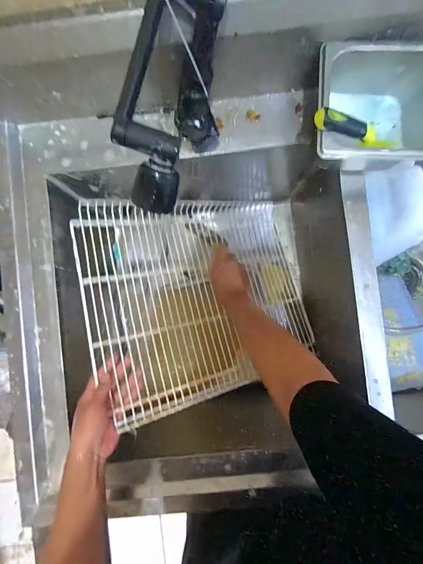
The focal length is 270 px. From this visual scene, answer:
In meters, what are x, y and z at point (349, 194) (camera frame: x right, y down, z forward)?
(0.226, -0.143, 0.440)

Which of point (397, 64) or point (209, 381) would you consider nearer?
point (397, 64)

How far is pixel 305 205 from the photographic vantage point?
0.690m

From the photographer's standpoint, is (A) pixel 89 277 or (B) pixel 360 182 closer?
(B) pixel 360 182

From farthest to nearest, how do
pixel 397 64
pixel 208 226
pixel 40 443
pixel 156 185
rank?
pixel 208 226 > pixel 40 443 > pixel 397 64 > pixel 156 185

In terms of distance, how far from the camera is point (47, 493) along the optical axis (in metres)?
0.430

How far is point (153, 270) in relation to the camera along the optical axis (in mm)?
544

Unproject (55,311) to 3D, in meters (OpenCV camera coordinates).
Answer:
(-0.264, 0.050, 0.455)

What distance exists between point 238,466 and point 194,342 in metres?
0.221

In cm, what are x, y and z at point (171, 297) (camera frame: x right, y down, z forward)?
(-8.2, 3.2, 54.3)

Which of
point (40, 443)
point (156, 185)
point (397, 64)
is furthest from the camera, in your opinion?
point (40, 443)

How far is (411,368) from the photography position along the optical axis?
0.610 m

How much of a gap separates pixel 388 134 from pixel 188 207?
1.256ft

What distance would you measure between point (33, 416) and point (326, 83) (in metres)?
0.663

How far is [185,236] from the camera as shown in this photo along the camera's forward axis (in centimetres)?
59.8

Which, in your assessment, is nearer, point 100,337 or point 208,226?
point 100,337

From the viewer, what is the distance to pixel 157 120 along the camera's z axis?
462 mm

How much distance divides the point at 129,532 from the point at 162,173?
868 mm

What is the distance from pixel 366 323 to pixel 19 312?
1.856 feet

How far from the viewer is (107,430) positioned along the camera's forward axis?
40.5 cm

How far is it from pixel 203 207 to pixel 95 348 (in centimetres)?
37.1

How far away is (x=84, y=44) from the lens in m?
0.344

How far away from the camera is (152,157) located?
0.944 feet
